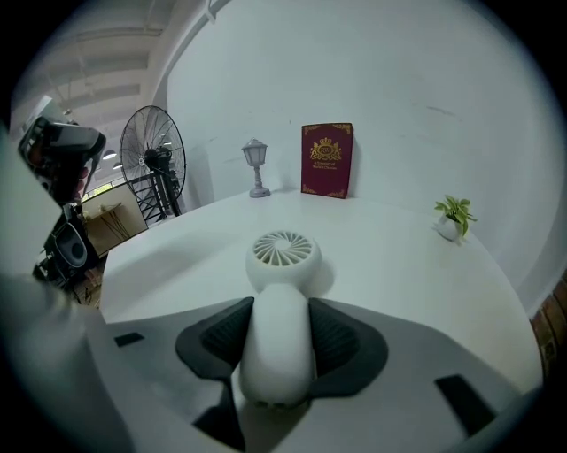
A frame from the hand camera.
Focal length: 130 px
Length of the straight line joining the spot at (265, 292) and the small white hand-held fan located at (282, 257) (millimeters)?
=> About 32 millimeters
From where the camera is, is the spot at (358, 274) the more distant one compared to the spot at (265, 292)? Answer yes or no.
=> Yes
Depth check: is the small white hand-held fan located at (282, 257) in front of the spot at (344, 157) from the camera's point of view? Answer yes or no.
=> Yes
